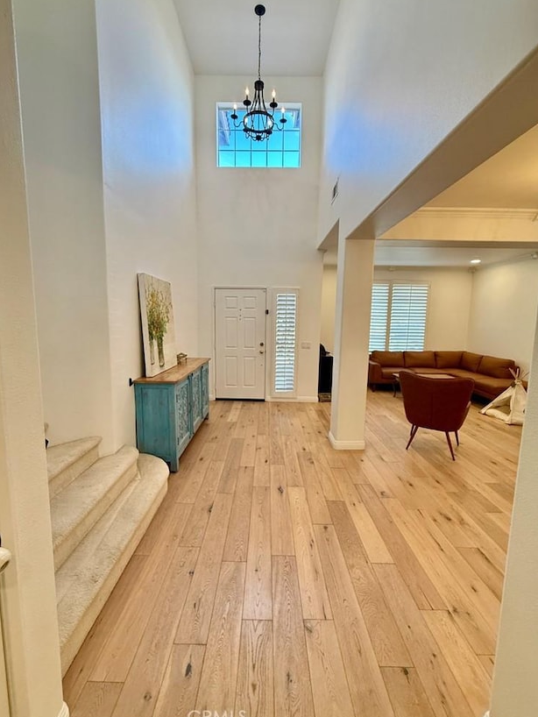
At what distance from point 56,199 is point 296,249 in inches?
156

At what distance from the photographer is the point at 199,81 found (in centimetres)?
527

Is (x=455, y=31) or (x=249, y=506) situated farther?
(x=249, y=506)

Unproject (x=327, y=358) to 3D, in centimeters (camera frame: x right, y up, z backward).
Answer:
(114, 0, -621)

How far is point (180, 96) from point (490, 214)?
452cm

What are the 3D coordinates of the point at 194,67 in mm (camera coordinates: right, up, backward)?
(-1240, 4799, -5113)

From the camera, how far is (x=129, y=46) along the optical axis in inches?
112

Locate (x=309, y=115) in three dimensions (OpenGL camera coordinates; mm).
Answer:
(695, 4172, -5351)

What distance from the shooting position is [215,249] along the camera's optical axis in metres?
5.60

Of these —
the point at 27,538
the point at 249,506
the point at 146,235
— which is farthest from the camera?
the point at 146,235

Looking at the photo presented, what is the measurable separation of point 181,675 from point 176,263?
13.6ft

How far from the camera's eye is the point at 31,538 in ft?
3.25

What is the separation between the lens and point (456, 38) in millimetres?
1393

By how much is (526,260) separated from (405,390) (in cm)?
440

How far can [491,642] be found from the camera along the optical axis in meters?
1.59

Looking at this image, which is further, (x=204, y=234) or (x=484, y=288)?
(x=484, y=288)

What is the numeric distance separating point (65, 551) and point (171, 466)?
141cm

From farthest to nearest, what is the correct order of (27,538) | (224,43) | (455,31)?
1. (224,43)
2. (455,31)
3. (27,538)

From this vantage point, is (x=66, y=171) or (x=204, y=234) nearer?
(x=66, y=171)

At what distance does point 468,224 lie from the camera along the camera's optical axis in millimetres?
3864

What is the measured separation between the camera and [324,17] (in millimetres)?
4227

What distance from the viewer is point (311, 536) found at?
7.54 ft

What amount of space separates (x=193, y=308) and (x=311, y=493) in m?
3.66
